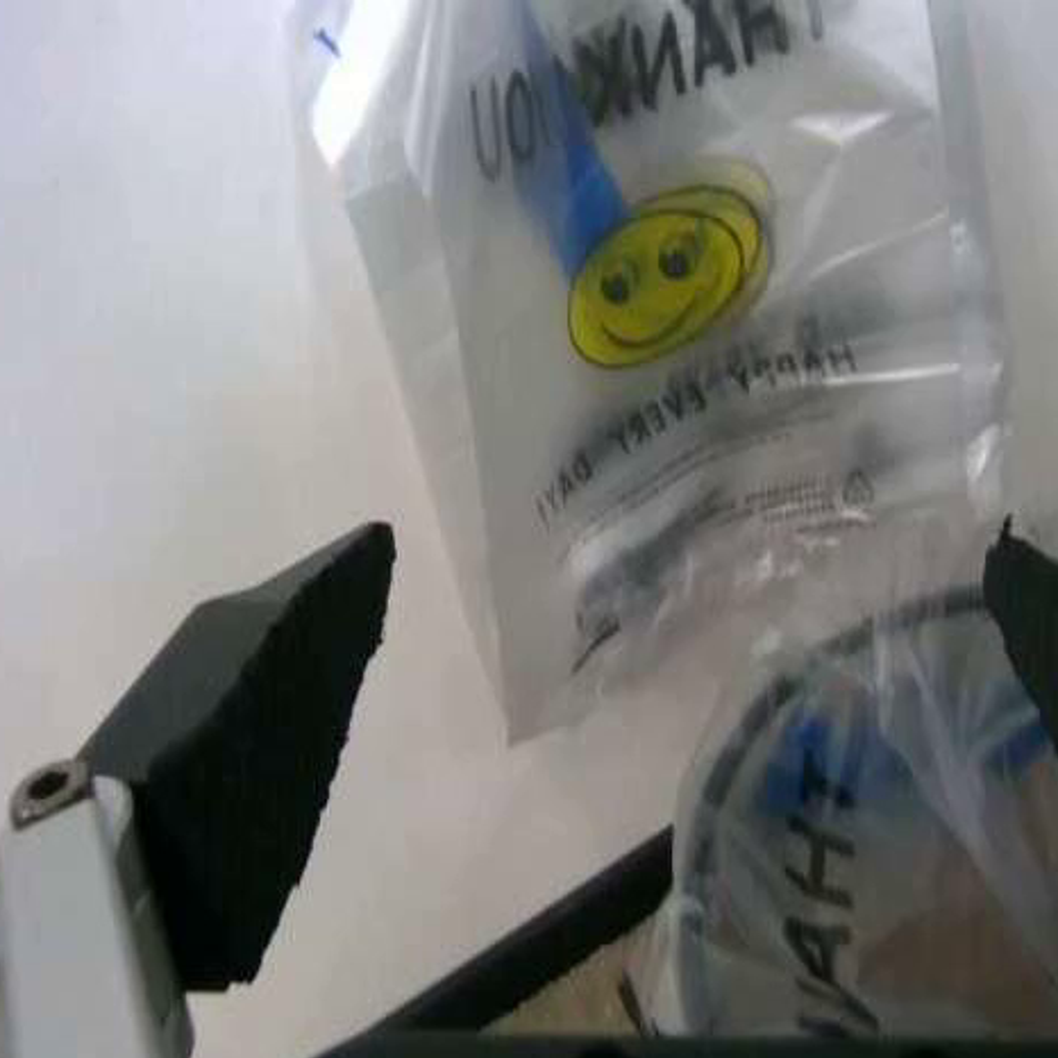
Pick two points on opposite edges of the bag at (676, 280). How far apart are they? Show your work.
Actual size: about 30.7 cm
Edges: (400, 374), (979, 179)
Size in the image = sqrt((979 - 400)^2 + (374 - 179)^2) = 611 px
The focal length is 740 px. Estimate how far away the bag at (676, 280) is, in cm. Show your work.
Distance = focal length * actual size / size in the image = 740 * 30.7 / 611 = 37.2 cm
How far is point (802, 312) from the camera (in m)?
0.413
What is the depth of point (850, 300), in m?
0.406
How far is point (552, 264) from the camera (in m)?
0.379
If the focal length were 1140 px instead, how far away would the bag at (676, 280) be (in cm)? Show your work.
Distance = focal length * actual size / size in the image = 1140 * 30.7 / 611 = 57.3 cm
